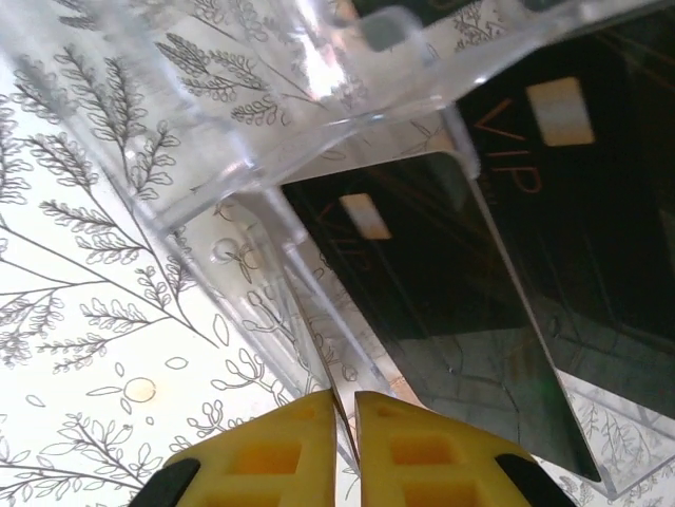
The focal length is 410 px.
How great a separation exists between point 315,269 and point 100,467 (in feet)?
0.31

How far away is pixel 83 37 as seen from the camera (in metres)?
0.10

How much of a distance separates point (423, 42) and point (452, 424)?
0.367ft

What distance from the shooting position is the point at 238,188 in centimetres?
12.2

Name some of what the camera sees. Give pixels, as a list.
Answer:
- clear plastic tray (316, 106)

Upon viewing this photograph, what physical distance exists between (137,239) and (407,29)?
10.2cm

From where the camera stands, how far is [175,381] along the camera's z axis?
13.1 centimetres

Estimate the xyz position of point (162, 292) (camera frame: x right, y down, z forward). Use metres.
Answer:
(-0.053, 0.012, 0.123)

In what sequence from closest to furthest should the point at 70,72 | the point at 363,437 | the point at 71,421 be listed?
the point at 363,437 < the point at 70,72 < the point at 71,421

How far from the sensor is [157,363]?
0.13m

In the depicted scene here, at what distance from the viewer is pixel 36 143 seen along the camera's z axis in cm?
10.3

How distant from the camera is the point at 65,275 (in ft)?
0.37

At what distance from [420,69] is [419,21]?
0.046 feet

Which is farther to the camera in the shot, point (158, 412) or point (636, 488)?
point (636, 488)

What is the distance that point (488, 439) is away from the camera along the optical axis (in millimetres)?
68

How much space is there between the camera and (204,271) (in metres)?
0.12

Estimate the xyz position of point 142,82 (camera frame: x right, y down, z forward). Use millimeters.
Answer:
(-52, -44, 107)

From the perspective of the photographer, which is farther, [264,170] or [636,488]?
[636,488]
